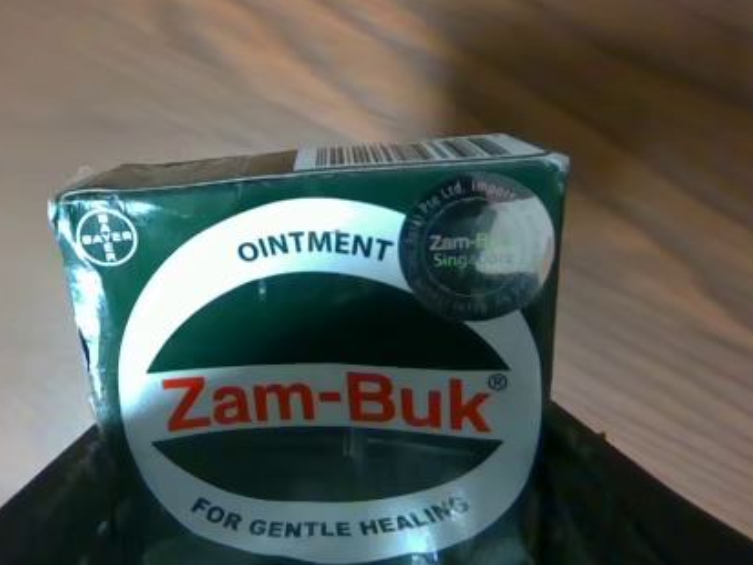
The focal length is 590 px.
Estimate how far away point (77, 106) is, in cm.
20.6
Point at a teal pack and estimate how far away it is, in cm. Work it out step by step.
Position in the image: (316, 285)
Opposite edges: (84, 349), (551, 349)
Size in pixels = 551 - 84 = 467 px
Actual size: about 5.9 cm
Distance = focal length * actual size / size in pixels = 590 * 5.9 / 467 = 7.5 cm
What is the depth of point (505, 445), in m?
0.074
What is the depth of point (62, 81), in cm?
20.6
